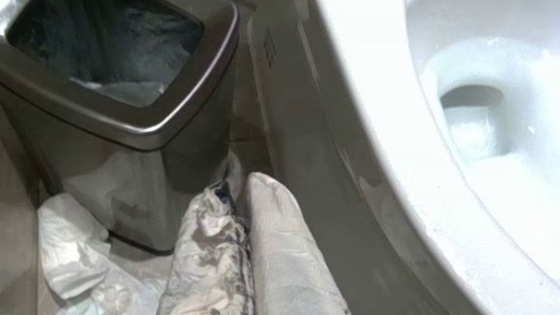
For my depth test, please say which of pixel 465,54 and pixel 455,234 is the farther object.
pixel 465,54
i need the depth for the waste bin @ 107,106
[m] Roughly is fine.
0.55
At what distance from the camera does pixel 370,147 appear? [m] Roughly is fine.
0.40
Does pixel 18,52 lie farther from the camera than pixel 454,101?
nope
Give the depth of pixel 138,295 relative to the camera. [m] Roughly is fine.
0.75
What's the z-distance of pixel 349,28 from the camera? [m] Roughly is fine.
0.44
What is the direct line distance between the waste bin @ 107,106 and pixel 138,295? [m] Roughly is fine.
0.30
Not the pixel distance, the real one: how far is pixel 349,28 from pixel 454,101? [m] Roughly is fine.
0.26
